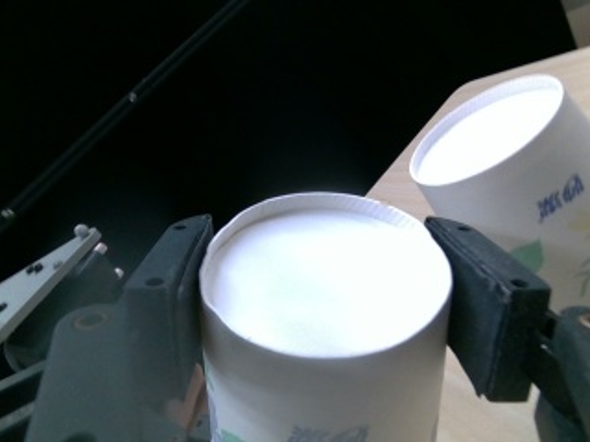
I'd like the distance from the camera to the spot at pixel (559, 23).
around 121.6 centimetres
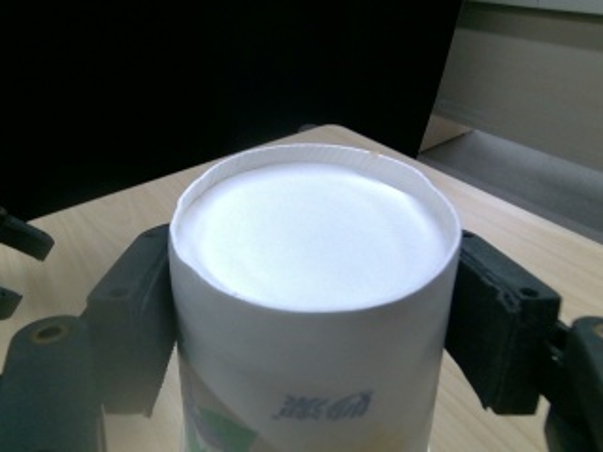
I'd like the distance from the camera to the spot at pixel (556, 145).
around 148.5 centimetres
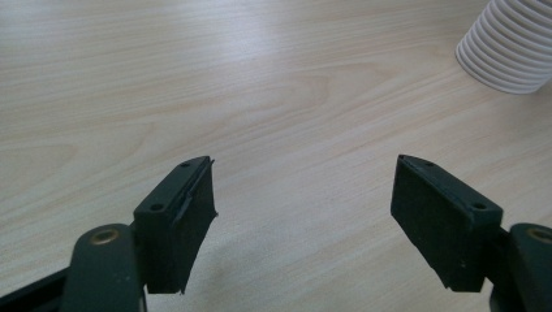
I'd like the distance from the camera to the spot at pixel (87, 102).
around 17.9 centimetres
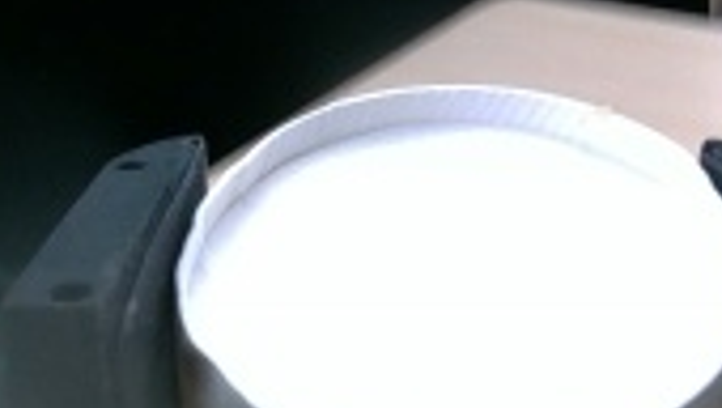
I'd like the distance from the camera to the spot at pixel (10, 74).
around 97.8 centimetres
